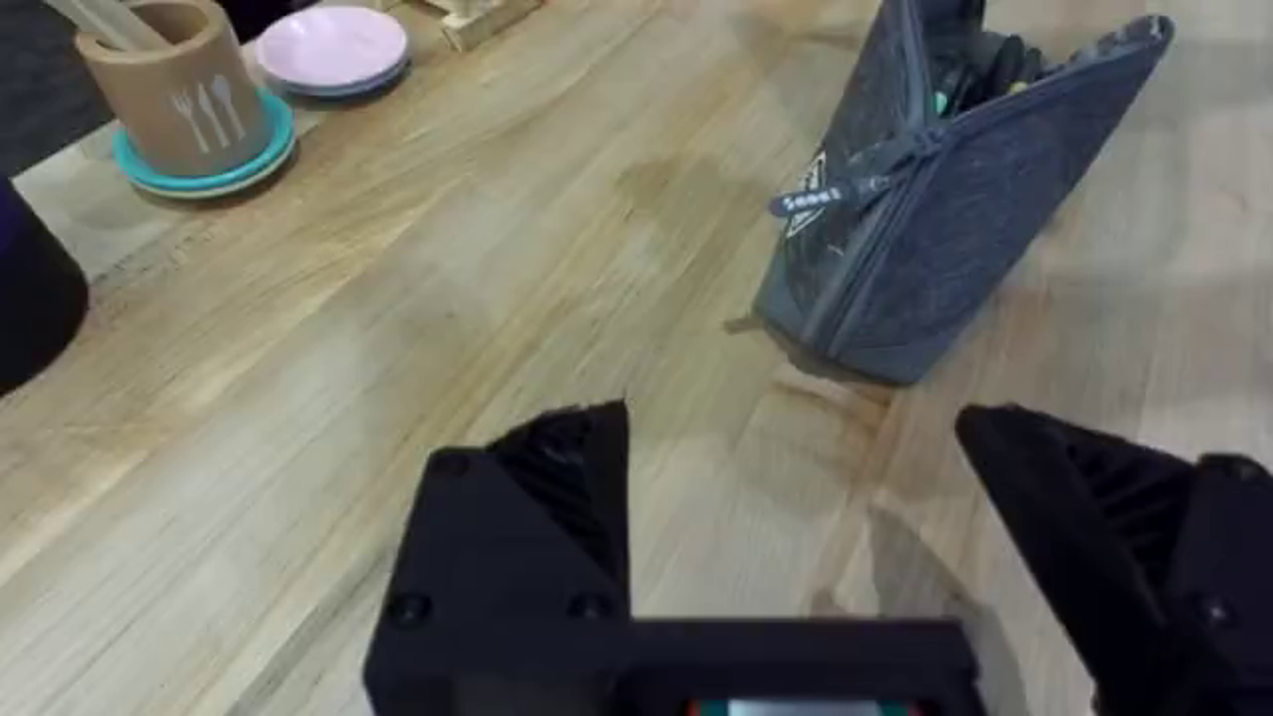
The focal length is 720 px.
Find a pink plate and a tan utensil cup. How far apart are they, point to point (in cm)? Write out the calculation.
Pink plate: at (335, 48), depth ≈ 40.4 cm
Tan utensil cup: at (183, 90), depth ≈ 30.3 cm
Difference in the image plane ≈ 6.5 cm
Depth difference = 40.4 - 30.3 = 10.1 cm
Straight-line distance = sqrt(difference in the image plane^2 + depth difference^2) = sqrt(6.5^2 + 10.1^2) = 12.0 cm
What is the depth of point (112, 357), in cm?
28.9
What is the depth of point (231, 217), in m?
0.338
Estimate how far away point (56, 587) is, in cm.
23.6
